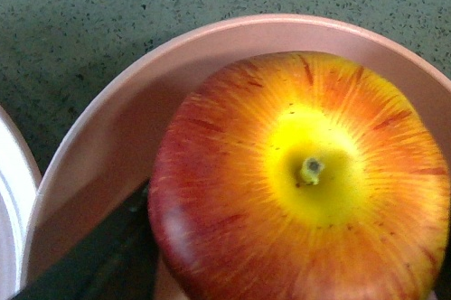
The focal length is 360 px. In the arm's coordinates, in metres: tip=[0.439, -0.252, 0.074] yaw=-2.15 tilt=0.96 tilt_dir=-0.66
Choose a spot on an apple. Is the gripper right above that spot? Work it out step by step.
Apple: at (299, 199)
Where the gripper would land: (280, 180)
Offset right in the picture: about -0.003 m
Offset up in the picture: about -0.010 m
Picture right, in the arm's axes = (cos(yaw), sin(yaw)) = (cos(-2.15), sin(-2.15)) = (-0.547, -0.837)
Picture up, in the arm's axes = (-sin(yaw), cos(yaw)) = (0.837, -0.547)
Move = offset right * picture right + offset up * picture up = -0.003 * (-0.547, -0.837) + (-0.010) * (0.837, -0.547) = (-0.007, 0.008) m
Goal = tip + move = (0.439, -0.252) + (-0.007, 0.008) = (0.432, -0.244) m
Length of the move = sqrt((-0.007)^2 + 0.008^2) = 0.011 m
Lined up (within 0.02 m)? 0.011 < 0.02, so yes
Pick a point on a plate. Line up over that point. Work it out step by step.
Plate: at (105, 155)
Where the gripper would land: (280, 180)
Offset right in the picture: about -0.049 m
Offset up in the picture: about 0.006 m
Picture right, in the arm's axes = (cos(yaw), sin(yaw)) = (cos(-2.15), sin(-2.15)) = (-0.547, -0.837)
Picture up, in the arm's axes = (-sin(yaw), cos(yaw)) = (0.837, -0.547)
Move = offset right * picture right + offset up * picture up = -0.049 * (-0.547, -0.837) + 0.006 * (0.837, -0.547) = (0.032, 0.038) m
Goal = tip + move = (0.439, -0.252) + (0.032, 0.038) = (0.471, -0.214) m
Length of the move = sqrt(0.032^2 + 0.038^2) = 0.050 m
Lined up already (within 0.02 m)? 0.050 >= 0.02, so no
